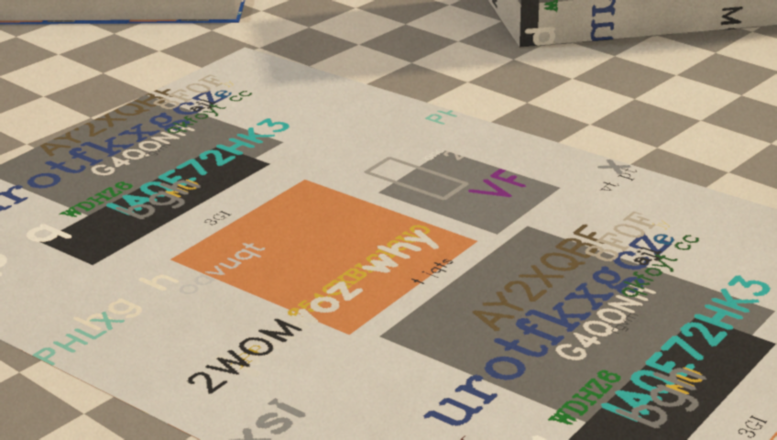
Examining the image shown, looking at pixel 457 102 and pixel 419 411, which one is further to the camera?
pixel 457 102

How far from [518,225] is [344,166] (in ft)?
0.246

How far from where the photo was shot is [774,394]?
0.420 m

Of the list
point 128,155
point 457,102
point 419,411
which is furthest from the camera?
point 457,102

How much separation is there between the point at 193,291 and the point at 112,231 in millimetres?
50

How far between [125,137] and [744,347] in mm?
250

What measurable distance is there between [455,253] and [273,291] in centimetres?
6.2

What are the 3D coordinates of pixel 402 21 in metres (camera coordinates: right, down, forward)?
(0.006, -0.088, 0.666)

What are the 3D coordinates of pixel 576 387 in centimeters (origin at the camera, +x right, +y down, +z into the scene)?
(5.3, 4.7, 42.5)

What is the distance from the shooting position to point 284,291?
0.471 metres

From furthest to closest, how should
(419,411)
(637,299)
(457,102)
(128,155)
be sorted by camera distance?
(457,102), (128,155), (637,299), (419,411)

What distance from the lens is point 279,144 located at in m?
0.561

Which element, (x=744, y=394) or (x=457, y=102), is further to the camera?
(x=457, y=102)

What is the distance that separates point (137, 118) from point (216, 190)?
0.229ft

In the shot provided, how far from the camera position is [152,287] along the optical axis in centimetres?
47.4

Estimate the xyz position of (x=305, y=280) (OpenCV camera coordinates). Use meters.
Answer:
(-0.026, 0.019, 0.476)

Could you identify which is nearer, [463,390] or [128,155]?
[463,390]

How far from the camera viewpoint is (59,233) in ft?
1.657

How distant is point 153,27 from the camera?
66.3cm

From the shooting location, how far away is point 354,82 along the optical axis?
0.609 m

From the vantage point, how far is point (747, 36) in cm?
64.6

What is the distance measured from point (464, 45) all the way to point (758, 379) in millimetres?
257

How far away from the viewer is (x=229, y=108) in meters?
0.589
